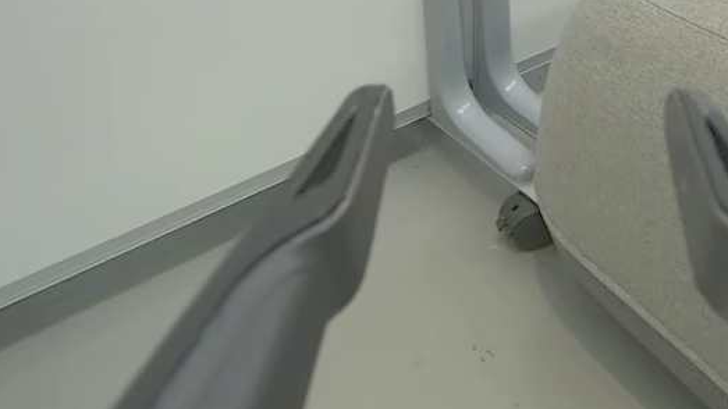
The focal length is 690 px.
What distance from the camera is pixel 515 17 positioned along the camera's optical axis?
0.744m

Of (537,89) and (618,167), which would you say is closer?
(618,167)

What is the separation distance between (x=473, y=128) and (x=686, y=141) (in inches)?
24.53

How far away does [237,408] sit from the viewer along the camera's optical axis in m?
0.069

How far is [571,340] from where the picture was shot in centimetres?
59.6

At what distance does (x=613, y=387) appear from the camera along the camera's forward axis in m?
0.561

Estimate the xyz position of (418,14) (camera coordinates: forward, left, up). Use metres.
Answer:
(0.670, -0.053, 0.188)

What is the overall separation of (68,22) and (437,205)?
38.1cm

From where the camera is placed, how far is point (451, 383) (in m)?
0.586

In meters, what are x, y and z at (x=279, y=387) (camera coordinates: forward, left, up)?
(0.075, 0.008, -0.018)

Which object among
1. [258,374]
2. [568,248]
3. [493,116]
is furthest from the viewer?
[493,116]

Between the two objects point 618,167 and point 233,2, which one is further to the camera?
point 233,2

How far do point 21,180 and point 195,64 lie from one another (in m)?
0.149

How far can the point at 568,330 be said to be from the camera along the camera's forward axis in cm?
60.5

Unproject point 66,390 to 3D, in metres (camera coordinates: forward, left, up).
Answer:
(0.630, 0.230, -0.143)

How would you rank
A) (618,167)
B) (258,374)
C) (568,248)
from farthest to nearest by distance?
(568,248), (618,167), (258,374)

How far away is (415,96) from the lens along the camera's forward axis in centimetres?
73.0

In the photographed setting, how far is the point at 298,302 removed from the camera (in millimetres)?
78

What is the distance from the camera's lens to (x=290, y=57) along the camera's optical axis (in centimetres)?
62.5

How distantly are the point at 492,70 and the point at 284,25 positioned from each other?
0.249 meters

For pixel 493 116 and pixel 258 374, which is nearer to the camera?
pixel 258 374

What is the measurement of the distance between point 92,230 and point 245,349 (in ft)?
1.951

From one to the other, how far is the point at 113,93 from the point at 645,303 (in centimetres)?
42.7
